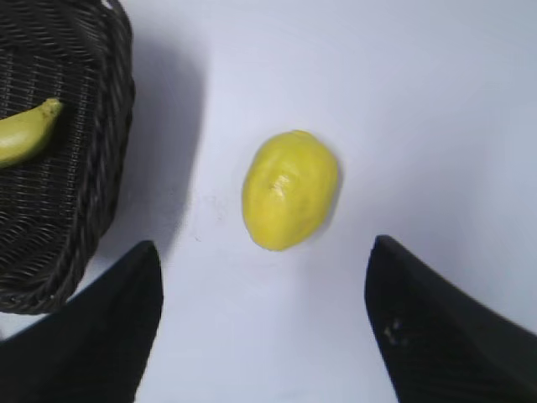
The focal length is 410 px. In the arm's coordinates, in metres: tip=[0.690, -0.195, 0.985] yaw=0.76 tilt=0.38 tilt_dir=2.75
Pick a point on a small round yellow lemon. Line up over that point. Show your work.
Small round yellow lemon: at (289, 190)
Where the gripper would land: (299, 207)
Gap right in the image ≈ -0.006 m
Gap up in the image ≈ 0.011 m
Image right, in the arm's axes = (cos(yaw), sin(yaw)) = (cos(0.76), sin(0.76)) = (0.725, 0.689)
Image up, in the arm's axes = (-sin(yaw), cos(yaw)) = (-0.689, 0.725)
Move = gap right * image right + gap up * image up = -0.006 * (0.725, 0.689) + 0.011 * (-0.689, 0.725) = (-0.012, 0.004) m
Goal = tip + move = (0.690, -0.195) + (-0.012, 0.004) = (0.678, -0.191) m
Distance to move = sqrt((-0.012)^2 + 0.004^2) = 0.013 m
Lined up to begin with (within 0.02 m)? 0.013 < 0.02, so yes
